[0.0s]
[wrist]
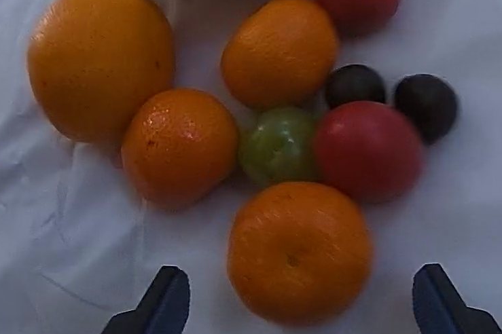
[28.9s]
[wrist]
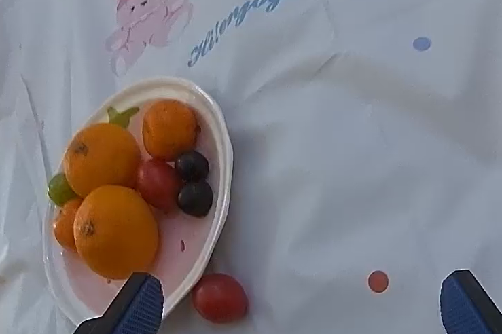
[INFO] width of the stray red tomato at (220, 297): 1.3 in.
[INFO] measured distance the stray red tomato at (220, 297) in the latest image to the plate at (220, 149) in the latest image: 3.6 in.
